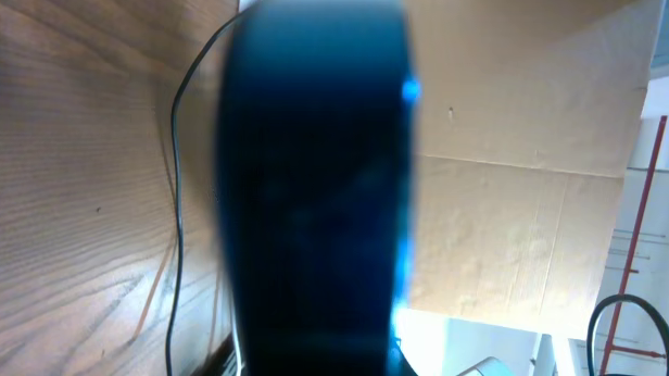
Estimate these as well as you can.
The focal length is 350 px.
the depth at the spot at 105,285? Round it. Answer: 30 cm
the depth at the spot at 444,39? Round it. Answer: 83 cm
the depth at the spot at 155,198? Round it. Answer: 35 cm
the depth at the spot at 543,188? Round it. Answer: 84 cm
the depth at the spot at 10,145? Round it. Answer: 20 cm
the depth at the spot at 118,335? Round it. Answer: 32 cm
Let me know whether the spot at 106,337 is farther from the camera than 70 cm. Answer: No
